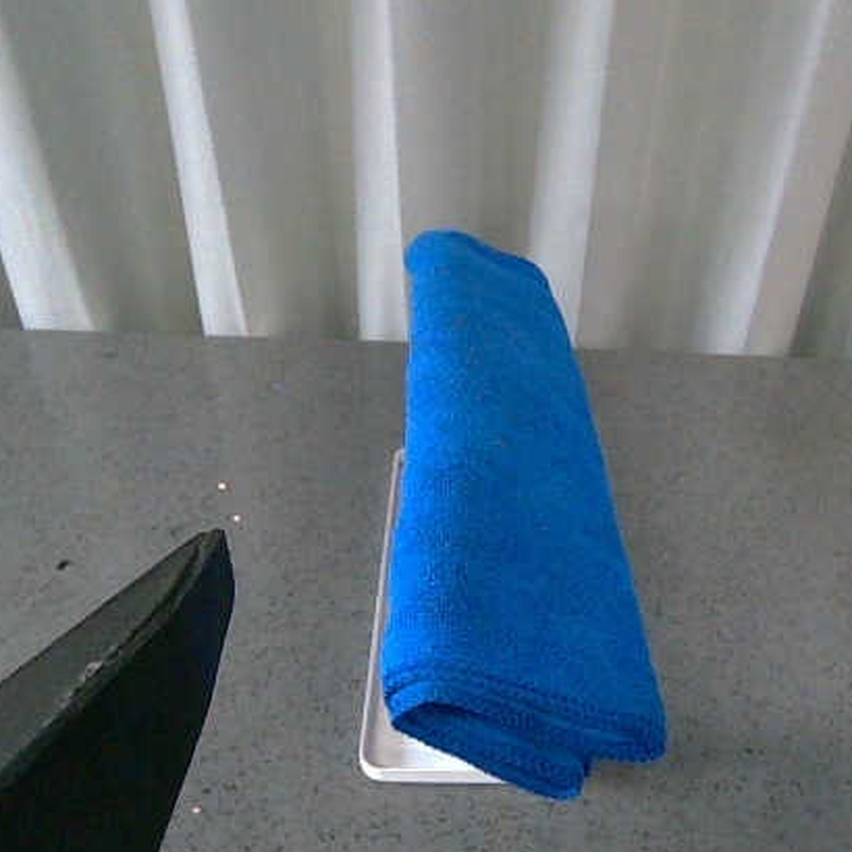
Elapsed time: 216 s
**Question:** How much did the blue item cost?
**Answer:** I can't tell its price from the photo.

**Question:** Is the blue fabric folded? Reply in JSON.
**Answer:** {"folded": true}

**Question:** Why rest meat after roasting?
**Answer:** Resting helps the meat keep its juices when it is sliced.

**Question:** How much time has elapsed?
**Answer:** 216 seconds have elapsed.

**Question:** In the approach direction, what's the distance between the fingertips and the towel at (503,526)? (Unit: cm) Reply in plain English.
**Answer:** The gripper's remaining advance to be level with the towel at (503,526) is 18.7 centimetres.

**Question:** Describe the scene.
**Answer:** A folded blue towel lies over a shallow white tray on a speckled grey surface. Behind it hangs a pale, pleated curtain-like backdrop. A dark gripper finger enters from the lower left.

